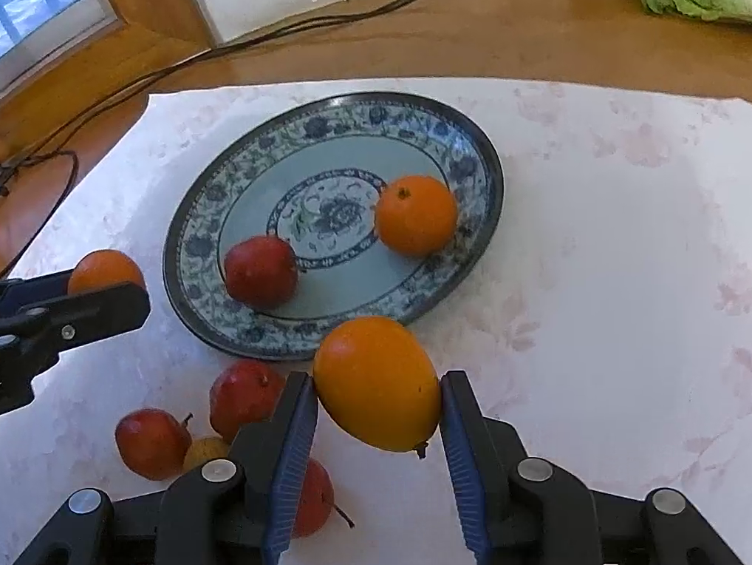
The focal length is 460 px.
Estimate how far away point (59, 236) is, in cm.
30.2
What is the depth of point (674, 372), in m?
0.14
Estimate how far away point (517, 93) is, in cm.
27.0
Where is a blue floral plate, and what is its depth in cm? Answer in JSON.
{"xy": [306, 176], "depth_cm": 25.3}
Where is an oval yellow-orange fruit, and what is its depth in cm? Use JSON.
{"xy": [377, 383], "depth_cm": 10.8}
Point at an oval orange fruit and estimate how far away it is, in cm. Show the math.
Location: (417, 206)
Edge pixels: (375, 216), (457, 216)
Apparent size = 457 - 375 = 82 px
Real size ~ 3.4 cm
Distance = focal length * real size / apparent size = 460 * 3.4 / 82 = 19.1 cm
